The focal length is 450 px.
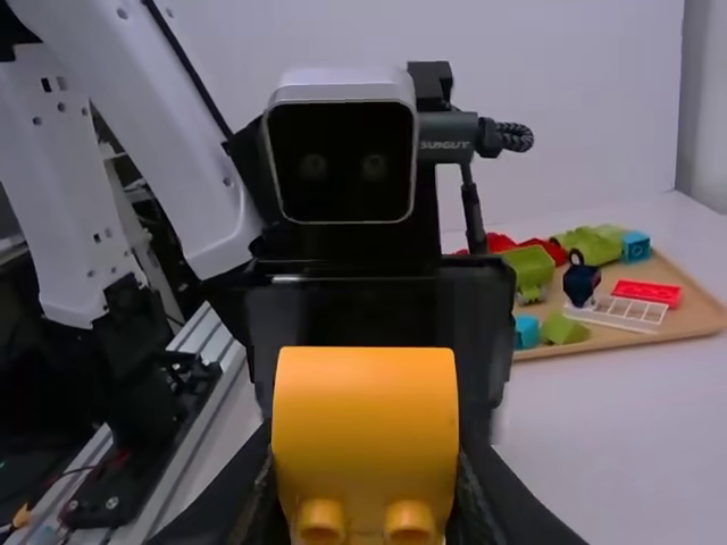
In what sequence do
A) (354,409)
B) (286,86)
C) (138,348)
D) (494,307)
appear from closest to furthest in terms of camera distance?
(354,409) < (286,86) < (494,307) < (138,348)

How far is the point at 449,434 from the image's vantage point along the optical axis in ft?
0.243

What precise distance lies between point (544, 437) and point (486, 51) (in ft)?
1.911

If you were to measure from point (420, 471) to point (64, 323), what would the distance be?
359mm

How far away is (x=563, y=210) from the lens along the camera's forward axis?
0.795 m

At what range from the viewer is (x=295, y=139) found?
0.408 feet

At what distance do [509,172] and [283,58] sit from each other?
42.1cm

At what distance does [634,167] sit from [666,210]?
99mm

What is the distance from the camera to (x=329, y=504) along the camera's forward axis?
0.076 metres

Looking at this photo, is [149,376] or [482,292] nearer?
[482,292]

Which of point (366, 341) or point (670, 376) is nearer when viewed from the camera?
point (366, 341)

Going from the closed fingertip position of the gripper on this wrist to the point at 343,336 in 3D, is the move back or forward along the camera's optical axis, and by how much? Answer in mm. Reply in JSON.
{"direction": "forward", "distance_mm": 59}

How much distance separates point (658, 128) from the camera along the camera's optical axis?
72.1 cm

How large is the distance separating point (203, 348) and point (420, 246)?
53.8cm

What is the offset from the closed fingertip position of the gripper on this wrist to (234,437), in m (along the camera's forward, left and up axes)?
(0.371, 0.137, -0.133)

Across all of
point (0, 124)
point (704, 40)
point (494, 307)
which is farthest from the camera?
point (704, 40)

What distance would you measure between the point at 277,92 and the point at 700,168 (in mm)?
820

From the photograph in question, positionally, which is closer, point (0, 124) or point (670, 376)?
point (0, 124)

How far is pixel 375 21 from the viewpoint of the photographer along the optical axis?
26.72 inches

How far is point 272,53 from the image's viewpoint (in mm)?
705

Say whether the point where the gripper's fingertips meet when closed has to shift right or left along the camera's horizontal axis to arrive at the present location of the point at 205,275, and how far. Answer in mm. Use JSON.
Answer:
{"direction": "left", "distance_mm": 93}

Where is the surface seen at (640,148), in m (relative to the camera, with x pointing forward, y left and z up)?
(0.736, -0.459, 0.216)

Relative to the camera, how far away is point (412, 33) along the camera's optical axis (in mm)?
684

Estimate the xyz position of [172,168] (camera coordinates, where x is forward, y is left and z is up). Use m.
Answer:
(0.241, 0.105, 0.059)

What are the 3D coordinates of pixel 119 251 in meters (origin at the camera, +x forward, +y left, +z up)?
(0.343, 0.190, 0.020)

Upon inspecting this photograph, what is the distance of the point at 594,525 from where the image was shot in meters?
0.301

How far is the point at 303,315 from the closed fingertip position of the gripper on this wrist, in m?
0.062
